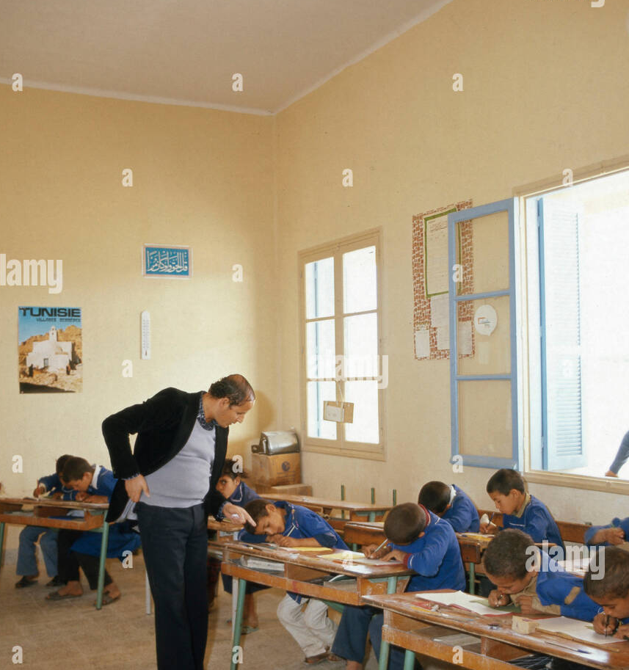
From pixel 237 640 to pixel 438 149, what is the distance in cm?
400

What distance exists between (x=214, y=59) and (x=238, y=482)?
4.13m

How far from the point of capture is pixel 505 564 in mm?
3193

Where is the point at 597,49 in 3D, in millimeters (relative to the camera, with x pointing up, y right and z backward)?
(1722, 1717, -5360)

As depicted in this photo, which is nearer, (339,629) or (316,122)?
(339,629)

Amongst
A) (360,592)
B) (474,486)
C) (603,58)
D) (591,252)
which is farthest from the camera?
(591,252)

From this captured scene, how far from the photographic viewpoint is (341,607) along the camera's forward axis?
13.7 feet

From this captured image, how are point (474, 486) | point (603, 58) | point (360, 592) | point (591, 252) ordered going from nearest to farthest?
point (360, 592) → point (603, 58) → point (474, 486) → point (591, 252)

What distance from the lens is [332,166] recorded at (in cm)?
825

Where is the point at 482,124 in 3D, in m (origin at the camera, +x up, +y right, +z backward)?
(1.50, 1.20, -6.32)

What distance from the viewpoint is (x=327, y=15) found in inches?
279

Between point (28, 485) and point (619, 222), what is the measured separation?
5746mm

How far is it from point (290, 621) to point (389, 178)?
400cm

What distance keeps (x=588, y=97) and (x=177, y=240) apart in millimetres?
4577

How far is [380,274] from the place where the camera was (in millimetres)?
7439

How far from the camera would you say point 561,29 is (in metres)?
5.64

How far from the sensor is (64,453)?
8176mm

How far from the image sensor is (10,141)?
322 inches

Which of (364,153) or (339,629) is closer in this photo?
(339,629)

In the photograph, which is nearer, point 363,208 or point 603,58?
point 603,58

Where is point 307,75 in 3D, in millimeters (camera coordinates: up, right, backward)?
(2405, -63, -8328)

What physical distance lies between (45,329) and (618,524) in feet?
18.5

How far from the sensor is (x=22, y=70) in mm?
8066
